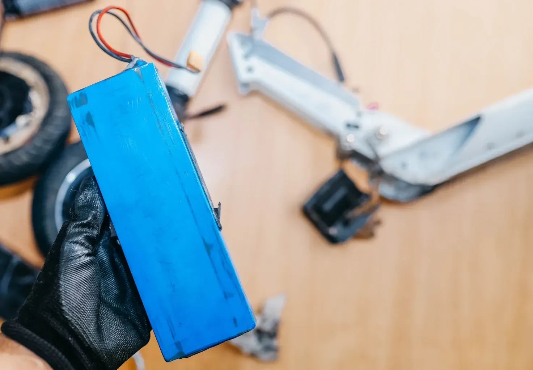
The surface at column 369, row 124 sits 51.6 centimeters from the camera.
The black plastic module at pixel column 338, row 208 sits 51.9 centimeters from the camera.
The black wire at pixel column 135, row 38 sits 37.9 centimeters from the camera.
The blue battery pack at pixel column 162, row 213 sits 33.6 centimeters from the camera.
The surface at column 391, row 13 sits 54.8 centimeters from the camera.
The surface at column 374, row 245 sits 52.5 centimeters from the camera.
